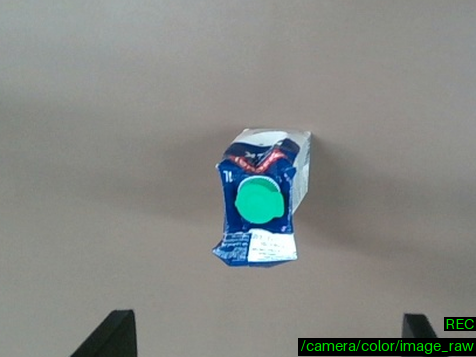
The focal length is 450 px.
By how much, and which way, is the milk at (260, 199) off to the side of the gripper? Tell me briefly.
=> Maybe 18 mm to the left.
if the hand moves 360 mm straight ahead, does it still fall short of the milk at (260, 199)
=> Nope.
